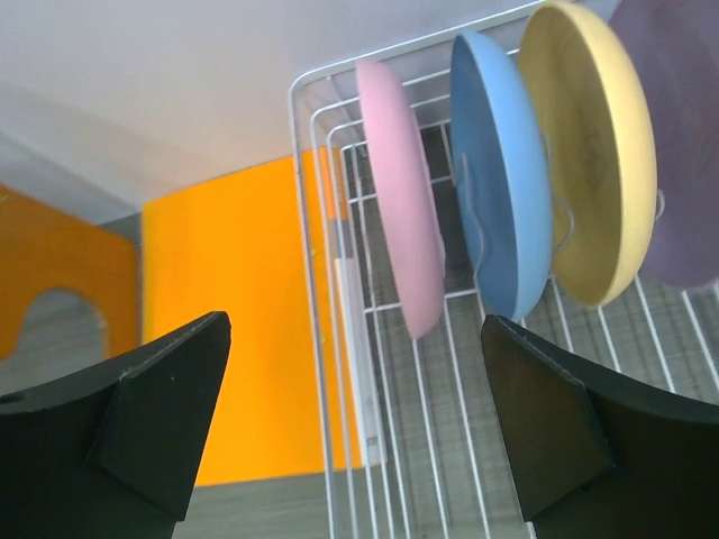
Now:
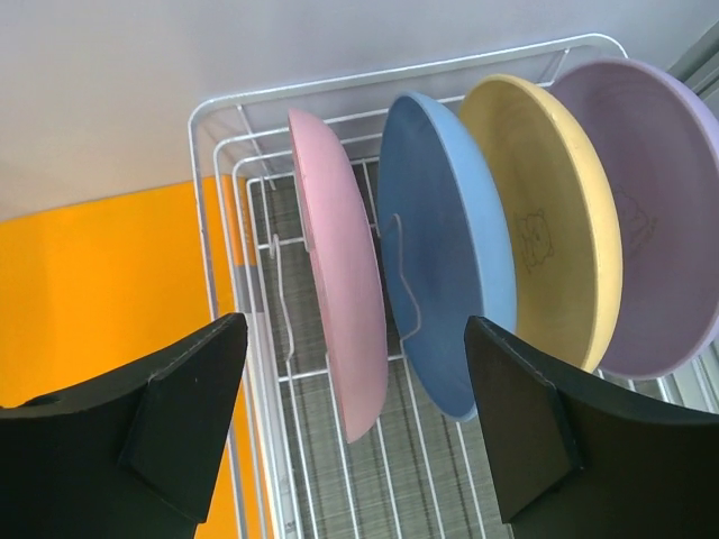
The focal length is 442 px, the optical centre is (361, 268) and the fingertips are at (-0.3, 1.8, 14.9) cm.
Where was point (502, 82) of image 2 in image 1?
[548, 10]
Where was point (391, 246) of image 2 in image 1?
[462, 186]
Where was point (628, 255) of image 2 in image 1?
[701, 166]
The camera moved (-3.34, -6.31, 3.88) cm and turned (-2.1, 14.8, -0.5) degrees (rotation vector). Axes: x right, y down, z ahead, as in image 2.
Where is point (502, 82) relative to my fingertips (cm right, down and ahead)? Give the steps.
In image 1: (548, 10)
Lens distortion: small
With the camera's turn undone = (548, 10) rotated by (2.1, -14.8, 0.5) degrees = (429, 8)
Shift in y = 8 − 82 = -74 px
Pixels from centre = 8 − 268 = -260 px
Depth = (focal length × move down − pixels from centre × move ahead) / shift = (442 × (-6.31) − (-260) × 3.88) / (-74) = (-2789.02 − (-1008.8)) / (-74) = -1780.22 / (-74) = 24.1 cm
Right of the camera ≈ 7.8 cm
Down from the camera ≈ -10.3 cm
Offset = (right, down, depth) − fingertips = (7.8, -10.3, 24.1) − (-0.3, 1.8, 14.9) = (8.1, -12.1, 9.2) cm
Would the fingertips close on that exact spot? no
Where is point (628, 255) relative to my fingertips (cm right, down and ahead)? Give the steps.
In image 1: (701, 166)
Lens distortion: small
With the camera's turn undone = (701, 166) rotated by (2.1, -14.8, 0.5) degrees = (549, 167)
Shift in y = 167 − 255 = -88 px
Pixels from centre = 167 − 268 = -101 px
Depth = (focal length × move down − pixels from centre × move ahead) / shift = (442 × (-6.31) − (-101) × 3.88) / (-88) = (-2789.02 − (-391.88)) / (-88) = -2397.14 / (-88) = 27.2 cm
Right of the camera ≈ 16.6 cm
Down from the camera ≈ -0.8 cm
Offset = (right, down, depth) − fingertips = (16.6, -0.8, 27.2) − (-0.3, 1.8, 14.9) = (16.9, -2.6, 12.3) cm
Would the fingertips close on that exact spot? no
